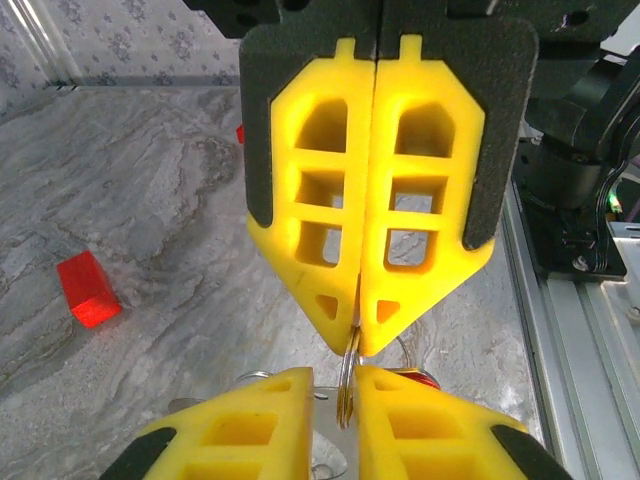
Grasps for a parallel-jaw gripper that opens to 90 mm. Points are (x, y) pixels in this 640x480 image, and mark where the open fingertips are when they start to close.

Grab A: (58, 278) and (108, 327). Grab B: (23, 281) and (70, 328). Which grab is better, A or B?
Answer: A

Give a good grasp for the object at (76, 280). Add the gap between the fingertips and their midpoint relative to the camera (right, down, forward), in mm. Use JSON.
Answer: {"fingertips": [[63, 309], [123, 278]], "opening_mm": 53, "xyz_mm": [-204, 47, 344]}

